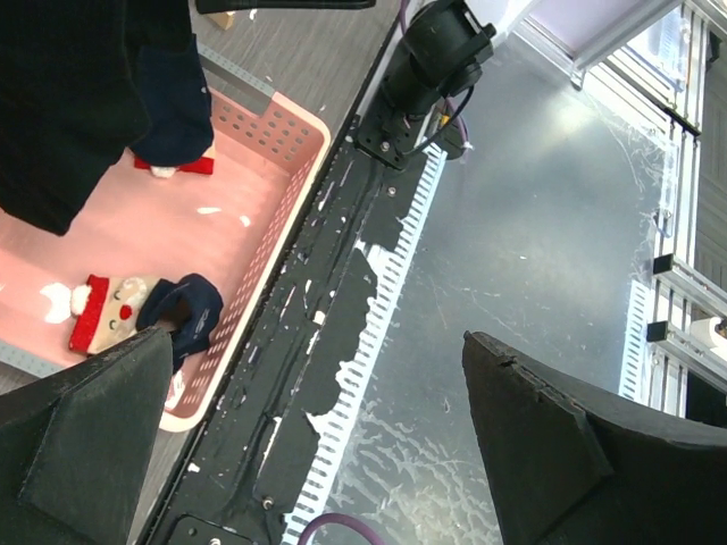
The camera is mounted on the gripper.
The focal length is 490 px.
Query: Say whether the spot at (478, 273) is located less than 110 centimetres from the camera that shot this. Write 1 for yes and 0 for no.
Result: 1
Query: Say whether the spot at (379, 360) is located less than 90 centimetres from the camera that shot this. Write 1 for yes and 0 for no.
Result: 1
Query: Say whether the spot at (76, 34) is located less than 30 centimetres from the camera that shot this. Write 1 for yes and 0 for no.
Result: 1
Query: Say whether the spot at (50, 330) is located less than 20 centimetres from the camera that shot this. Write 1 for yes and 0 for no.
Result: 0
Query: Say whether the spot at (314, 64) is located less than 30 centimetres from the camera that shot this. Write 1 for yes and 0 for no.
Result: 0
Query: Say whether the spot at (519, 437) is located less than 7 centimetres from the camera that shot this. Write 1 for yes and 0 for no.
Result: 0
